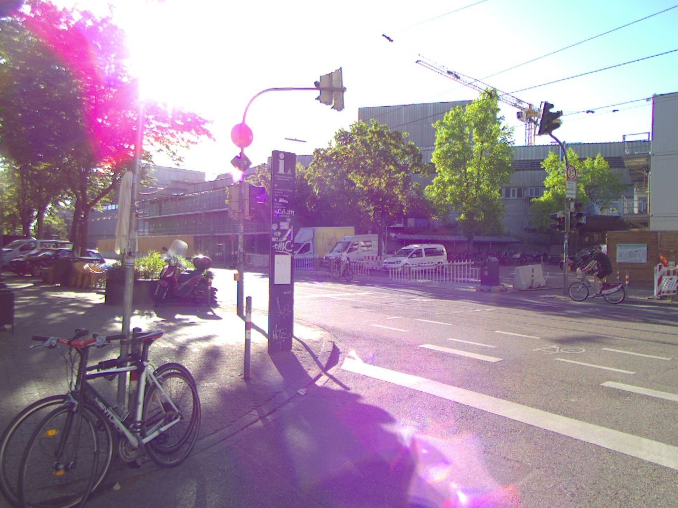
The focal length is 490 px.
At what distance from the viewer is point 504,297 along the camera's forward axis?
16610 mm

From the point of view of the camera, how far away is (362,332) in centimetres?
928

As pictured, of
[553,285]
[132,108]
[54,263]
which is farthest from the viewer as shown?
[553,285]

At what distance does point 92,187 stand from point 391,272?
51.9 ft

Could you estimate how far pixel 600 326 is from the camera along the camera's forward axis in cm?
1040

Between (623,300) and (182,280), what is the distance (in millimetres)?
13822

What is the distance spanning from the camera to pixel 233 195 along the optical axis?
461 inches

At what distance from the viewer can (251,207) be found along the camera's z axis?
11.3m

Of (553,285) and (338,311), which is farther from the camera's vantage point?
(553,285)

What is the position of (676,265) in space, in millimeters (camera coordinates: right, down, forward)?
(12324, 400, 19002)

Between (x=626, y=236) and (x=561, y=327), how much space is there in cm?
1688

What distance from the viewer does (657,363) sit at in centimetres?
707

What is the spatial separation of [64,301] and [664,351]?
459 inches

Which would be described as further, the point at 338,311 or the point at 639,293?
the point at 639,293

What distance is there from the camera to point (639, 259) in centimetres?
2394

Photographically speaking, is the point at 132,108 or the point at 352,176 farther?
the point at 352,176

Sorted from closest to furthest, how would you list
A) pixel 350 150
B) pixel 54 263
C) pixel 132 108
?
pixel 132 108
pixel 54 263
pixel 350 150

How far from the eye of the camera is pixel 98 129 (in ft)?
62.4

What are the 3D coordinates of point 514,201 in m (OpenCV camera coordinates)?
(24.50, -7.13, 70.74)

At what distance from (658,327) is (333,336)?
6852mm

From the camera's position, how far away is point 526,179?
7022cm

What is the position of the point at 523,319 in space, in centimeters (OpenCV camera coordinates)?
(404, 140, 1115)

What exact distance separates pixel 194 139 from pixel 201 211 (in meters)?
44.2
